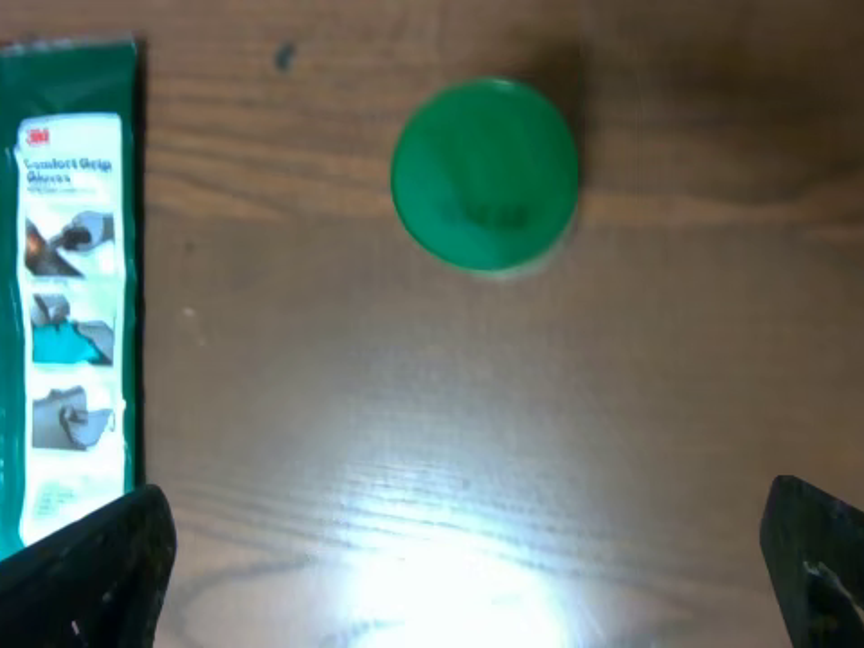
The span of the green lid from edge to edge is 6.4 cm.
Between the green packet at [33, 279] and the green lid, the lens is nearest to the green lid.
